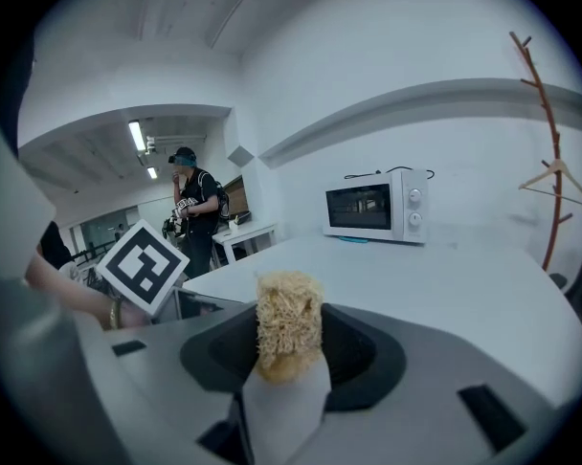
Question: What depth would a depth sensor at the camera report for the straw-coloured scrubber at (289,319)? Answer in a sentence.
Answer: The straw-coloured scrubber at (289,319) is at a depth of 0.08m.

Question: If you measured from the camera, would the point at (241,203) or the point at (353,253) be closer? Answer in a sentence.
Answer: In the depth comparison of the point at (241,203) and the point at (353,253), the closer one is the point at (353,253).

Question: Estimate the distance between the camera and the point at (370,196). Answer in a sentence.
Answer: The estimated depth of the point at (370,196) from the camera is 0.48m.

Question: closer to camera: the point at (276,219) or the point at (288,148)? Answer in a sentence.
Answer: Looking at the point at (276,219) and the point at (288,148), the camera sits closer to the point at (288,148).

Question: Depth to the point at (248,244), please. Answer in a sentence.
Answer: The range from the camera to the point at (248,244) is 2.04m.

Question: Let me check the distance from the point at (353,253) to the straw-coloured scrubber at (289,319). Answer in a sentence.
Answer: Measured point to point, the point at (353,253) and the straw-coloured scrubber at (289,319) are 0.45m apart.

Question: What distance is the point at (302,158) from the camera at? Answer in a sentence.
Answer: Relative to the camera, the point at (302,158) sits at a depth of 1.23m.

